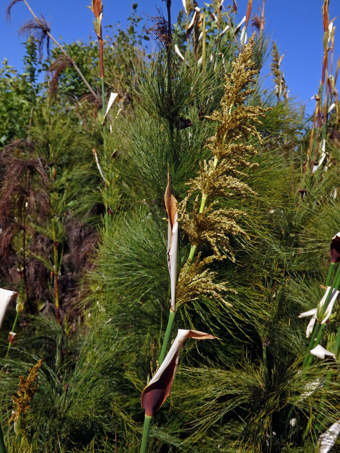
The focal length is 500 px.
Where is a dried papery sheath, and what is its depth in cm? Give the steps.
Location: (172, 238)
Endpoints: (168, 173), (175, 310)
Apparent size = √((175 - 168)² + (310 - 173)²) = 137 px
Actual size ≈ 14.3 cm
Depth = focal length × actual size / apparent size = 500 × 14.3 / 137 = 52.2 cm
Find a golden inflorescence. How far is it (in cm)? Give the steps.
Location: (221, 180)
Endpoints: (194, 298), (254, 37)
Apparent size = √((254 - 194)² + (298 - 37)²) = 268 px
Actual size ≈ 32.6 cm
Depth = focal length × actual size / apparent size = 500 × 32.6 / 268 = 60.8 cm
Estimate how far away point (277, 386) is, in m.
0.85
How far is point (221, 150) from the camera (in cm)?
60.2
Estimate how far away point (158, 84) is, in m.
0.84
